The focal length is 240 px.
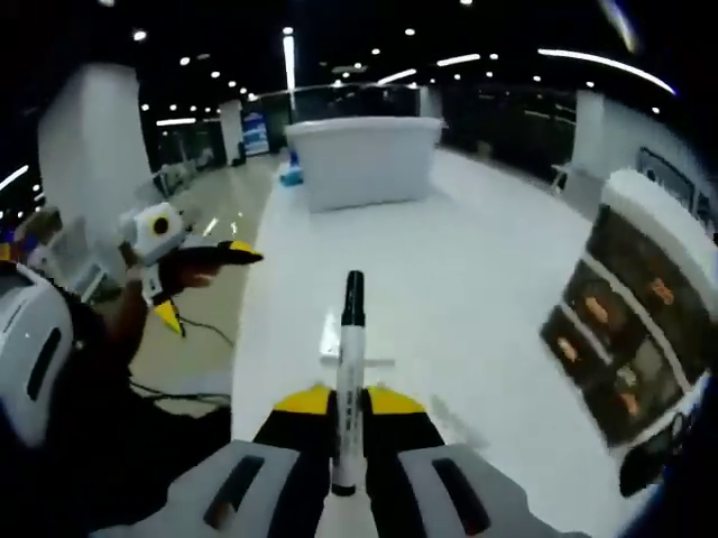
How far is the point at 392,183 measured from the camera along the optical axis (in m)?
0.606

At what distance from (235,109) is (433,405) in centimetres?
766.1

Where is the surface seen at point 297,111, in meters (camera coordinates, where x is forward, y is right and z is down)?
(5.145, -1.497, -4.512)

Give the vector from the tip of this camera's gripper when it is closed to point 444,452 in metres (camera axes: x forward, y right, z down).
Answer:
(-0.074, 0.016, -0.003)

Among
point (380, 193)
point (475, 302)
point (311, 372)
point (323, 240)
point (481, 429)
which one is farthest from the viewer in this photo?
point (380, 193)

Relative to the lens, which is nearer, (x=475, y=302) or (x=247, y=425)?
(x=247, y=425)

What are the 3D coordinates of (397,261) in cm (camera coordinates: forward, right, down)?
(41.6, 7.9, -2.9)

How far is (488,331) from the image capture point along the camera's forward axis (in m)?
0.278

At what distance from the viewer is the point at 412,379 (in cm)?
24.1

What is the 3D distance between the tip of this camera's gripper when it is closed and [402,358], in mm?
150

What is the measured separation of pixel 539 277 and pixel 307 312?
1.379 ft

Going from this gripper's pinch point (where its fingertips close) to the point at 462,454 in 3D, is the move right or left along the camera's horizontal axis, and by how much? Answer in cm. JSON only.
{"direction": "right", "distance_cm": 2.2}

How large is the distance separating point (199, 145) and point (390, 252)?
755.9 centimetres

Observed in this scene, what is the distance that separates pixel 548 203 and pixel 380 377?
951 mm

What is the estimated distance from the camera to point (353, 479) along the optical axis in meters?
0.090

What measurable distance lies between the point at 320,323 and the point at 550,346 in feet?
1.072

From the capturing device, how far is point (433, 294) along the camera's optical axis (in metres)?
0.345

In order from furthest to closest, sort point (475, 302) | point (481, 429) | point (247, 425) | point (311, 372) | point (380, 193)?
1. point (380, 193)
2. point (475, 302)
3. point (311, 372)
4. point (247, 425)
5. point (481, 429)

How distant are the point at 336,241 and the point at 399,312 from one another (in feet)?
0.750

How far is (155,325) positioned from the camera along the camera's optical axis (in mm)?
1608

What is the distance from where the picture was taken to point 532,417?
17.2 centimetres

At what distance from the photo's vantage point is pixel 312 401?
88 millimetres

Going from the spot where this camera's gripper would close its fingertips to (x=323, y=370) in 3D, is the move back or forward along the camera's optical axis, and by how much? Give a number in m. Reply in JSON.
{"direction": "forward", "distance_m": 0.132}

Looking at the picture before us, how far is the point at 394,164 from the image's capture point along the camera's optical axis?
566mm

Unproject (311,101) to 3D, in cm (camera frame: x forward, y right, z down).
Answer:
(502.4, -112.8, -476.3)

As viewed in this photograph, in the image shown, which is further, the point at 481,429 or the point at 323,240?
the point at 323,240

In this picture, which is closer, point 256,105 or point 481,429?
point 481,429
